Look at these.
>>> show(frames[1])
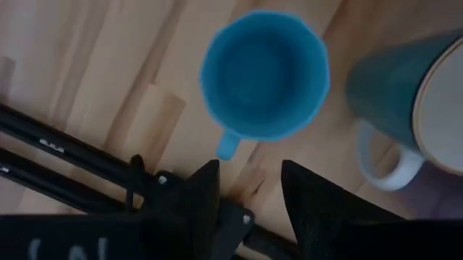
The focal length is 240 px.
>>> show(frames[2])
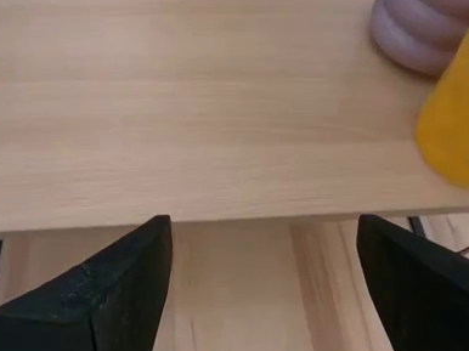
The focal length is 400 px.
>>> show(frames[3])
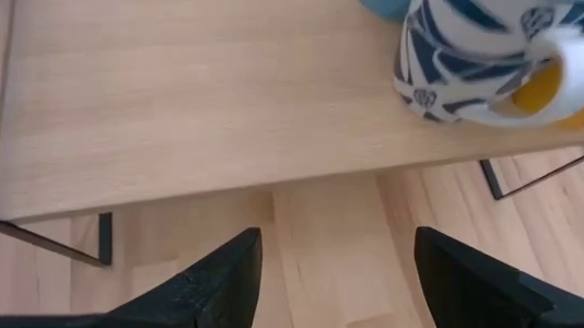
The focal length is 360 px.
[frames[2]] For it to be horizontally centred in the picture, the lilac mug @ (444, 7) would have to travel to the left.
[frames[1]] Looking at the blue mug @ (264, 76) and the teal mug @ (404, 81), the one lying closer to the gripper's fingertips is the teal mug.
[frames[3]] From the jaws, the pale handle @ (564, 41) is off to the right as seen in the photo.
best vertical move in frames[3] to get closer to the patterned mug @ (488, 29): up
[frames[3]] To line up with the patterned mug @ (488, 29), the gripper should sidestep right.
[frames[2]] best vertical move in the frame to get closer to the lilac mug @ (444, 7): up
